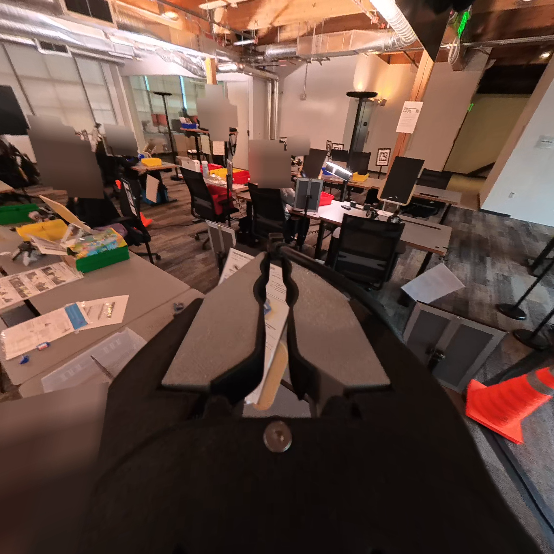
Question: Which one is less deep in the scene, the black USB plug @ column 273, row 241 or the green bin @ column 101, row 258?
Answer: That would be the black USB plug.

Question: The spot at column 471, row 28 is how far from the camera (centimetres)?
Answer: Maybe 455.8 centimetres.

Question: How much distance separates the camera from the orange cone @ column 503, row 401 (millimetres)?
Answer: 1418 millimetres, roughly.

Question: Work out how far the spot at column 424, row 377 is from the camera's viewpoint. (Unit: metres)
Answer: Close to 0.067 metres.

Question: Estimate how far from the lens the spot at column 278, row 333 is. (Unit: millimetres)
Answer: 703 millimetres.

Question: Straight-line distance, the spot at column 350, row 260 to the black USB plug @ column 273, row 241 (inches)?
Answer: Best guess: 80.9 inches.

